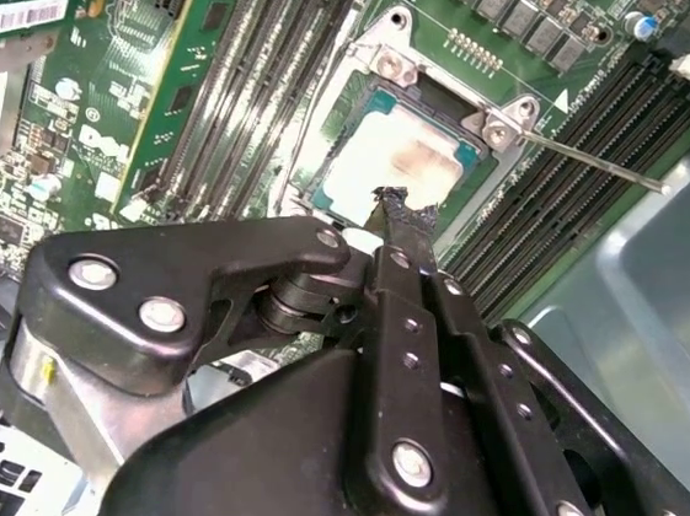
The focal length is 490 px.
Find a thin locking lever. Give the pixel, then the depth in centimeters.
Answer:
(587,157), 13.8 centimeters

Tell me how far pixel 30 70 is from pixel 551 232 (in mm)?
210

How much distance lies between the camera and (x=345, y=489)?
62mm

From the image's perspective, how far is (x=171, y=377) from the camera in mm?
70

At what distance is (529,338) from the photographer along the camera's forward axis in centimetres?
12.0

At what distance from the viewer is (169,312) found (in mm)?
72

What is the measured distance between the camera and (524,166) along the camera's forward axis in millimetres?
188

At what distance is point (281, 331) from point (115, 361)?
0.154 ft

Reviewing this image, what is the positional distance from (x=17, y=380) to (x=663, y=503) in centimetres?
11.0

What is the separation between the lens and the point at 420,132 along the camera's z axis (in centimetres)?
17.7

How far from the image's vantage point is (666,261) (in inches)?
6.86

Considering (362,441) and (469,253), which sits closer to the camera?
(362,441)

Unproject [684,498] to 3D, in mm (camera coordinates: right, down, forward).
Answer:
(63, 44, 87)

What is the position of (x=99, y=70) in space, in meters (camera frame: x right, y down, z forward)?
(-0.090, -0.069, 0.180)

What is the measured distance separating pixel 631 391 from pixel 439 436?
0.12 m

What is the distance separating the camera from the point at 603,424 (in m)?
0.10

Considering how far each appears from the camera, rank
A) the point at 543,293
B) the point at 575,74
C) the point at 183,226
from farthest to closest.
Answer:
the point at 543,293, the point at 575,74, the point at 183,226

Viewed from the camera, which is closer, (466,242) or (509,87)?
(509,87)
